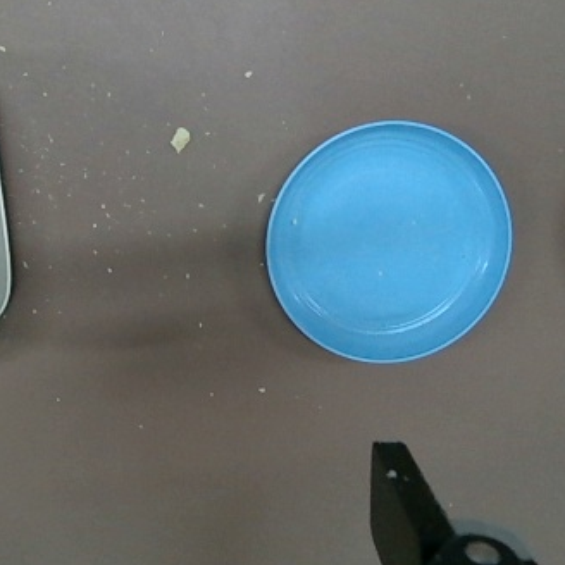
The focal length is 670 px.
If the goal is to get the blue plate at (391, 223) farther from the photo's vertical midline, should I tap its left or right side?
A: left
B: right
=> A
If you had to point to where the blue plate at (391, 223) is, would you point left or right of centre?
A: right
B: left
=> A
